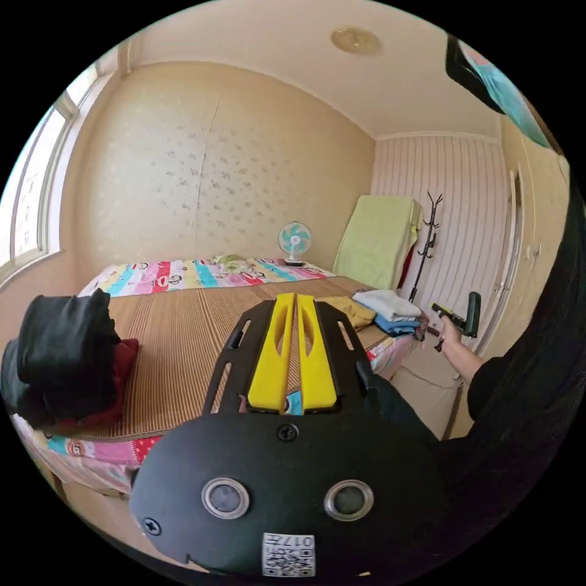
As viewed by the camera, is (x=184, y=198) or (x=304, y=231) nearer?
(x=184, y=198)

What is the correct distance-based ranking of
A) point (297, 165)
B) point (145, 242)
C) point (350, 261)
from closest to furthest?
point (145, 242) < point (297, 165) < point (350, 261)

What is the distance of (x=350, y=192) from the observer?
8.500 ft

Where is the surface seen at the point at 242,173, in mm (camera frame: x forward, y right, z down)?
(1670, -628, -1506)

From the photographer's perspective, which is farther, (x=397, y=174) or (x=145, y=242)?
(x=397, y=174)

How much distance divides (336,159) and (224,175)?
71.27 inches

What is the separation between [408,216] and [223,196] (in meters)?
2.567

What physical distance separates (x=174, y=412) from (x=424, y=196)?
11.816 feet

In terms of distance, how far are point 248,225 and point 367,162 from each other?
8.687 ft

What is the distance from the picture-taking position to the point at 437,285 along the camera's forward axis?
215.2 centimetres

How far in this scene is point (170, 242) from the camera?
1544mm

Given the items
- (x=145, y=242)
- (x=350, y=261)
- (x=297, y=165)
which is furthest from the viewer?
(x=350, y=261)

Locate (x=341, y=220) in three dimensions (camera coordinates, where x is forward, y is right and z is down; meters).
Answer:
(2.726, 0.797, -1.370)

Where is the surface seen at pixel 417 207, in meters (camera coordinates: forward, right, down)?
(2.069, 1.912, -1.446)

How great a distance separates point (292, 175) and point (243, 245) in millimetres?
1170

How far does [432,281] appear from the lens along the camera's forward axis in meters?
2.212

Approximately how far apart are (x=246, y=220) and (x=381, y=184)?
2.606m

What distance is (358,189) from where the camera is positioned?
8.681 ft

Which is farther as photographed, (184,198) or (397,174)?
(397,174)

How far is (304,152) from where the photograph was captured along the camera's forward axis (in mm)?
1912

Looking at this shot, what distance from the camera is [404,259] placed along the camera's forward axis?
2341mm

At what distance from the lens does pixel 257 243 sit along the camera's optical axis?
2.148 meters

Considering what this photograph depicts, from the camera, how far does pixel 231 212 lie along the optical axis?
180.5cm
